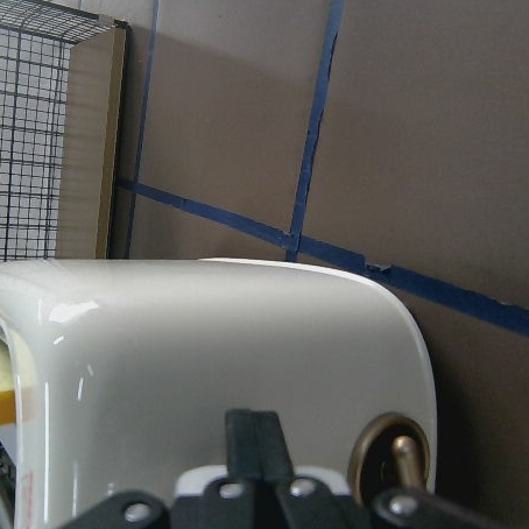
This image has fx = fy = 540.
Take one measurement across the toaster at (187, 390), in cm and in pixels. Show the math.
Physical span ≈ 15.2 cm
Endpoints: (15, 395), (432, 384)
Span in the image = √((432 − 15)² + (395 − 384)²) = 417 px
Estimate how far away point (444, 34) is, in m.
0.230
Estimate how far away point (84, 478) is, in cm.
15.1
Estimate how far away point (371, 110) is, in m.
0.264
